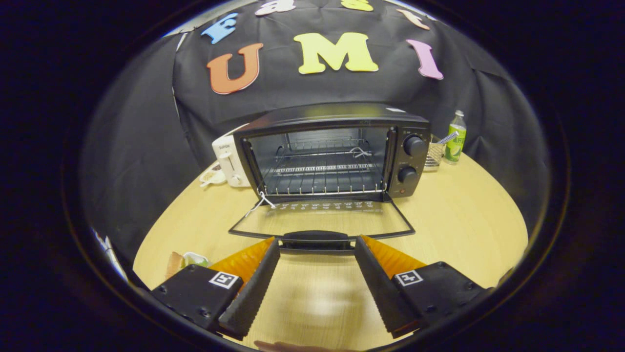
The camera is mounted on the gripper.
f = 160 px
From the lens, the spot at pixel (339, 122) is about 19.5 centimeters away.
Looking at the spot at pixel (427, 228) and the small dish at (212, 176), what sits nearer the lens is the spot at pixel (427, 228).
From the lens, the spot at pixel (311, 190) is about 31.0 centimeters away.
The white toaster at (228, 162) is at a depth of 34.7 centimeters.
The distance from the camera to the spot at pixel (299, 210) is 31.0 centimeters.
Between the spot at pixel (438, 232) and the spot at pixel (237, 237), the one closer to the camera is the spot at pixel (438, 232).
A string stretched from the spot at pixel (389, 195) to the white toaster at (228, 162) would measure 37.4 centimeters.
